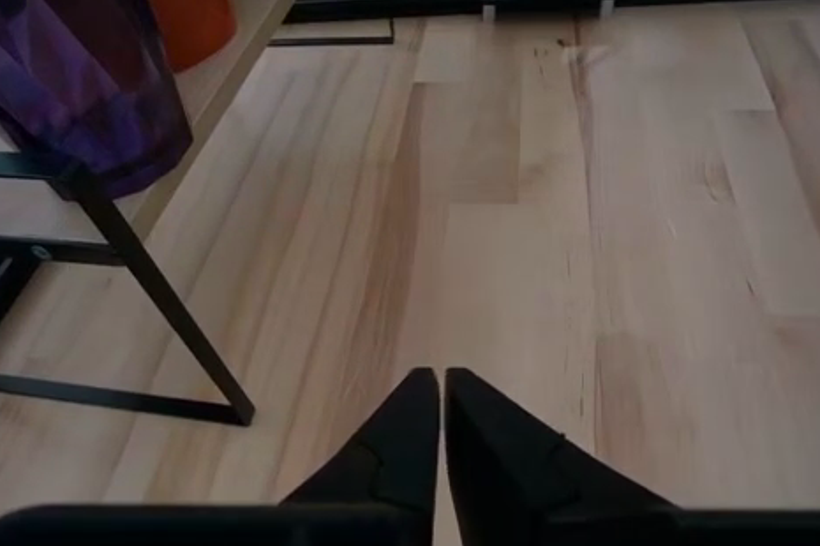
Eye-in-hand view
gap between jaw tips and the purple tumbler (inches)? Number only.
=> 6.6
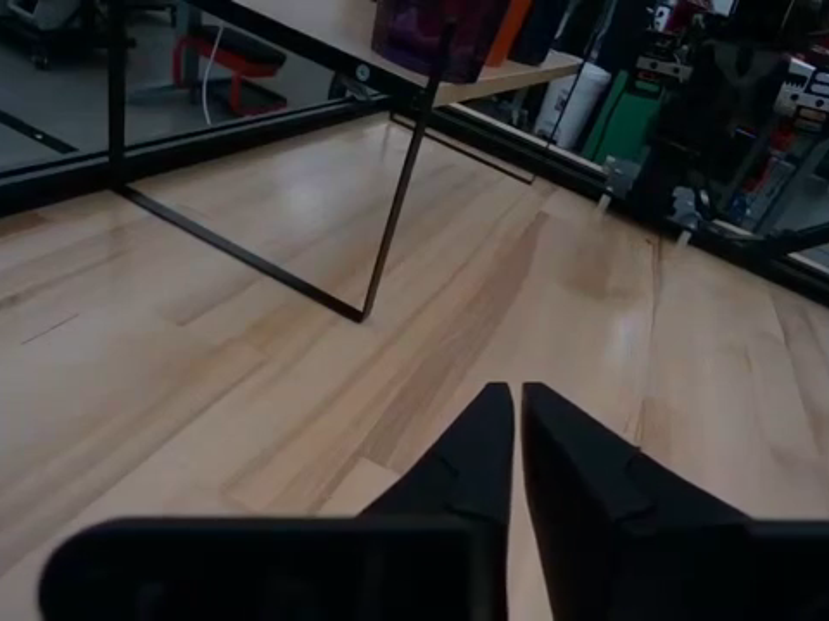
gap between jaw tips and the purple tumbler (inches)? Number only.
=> 9.6
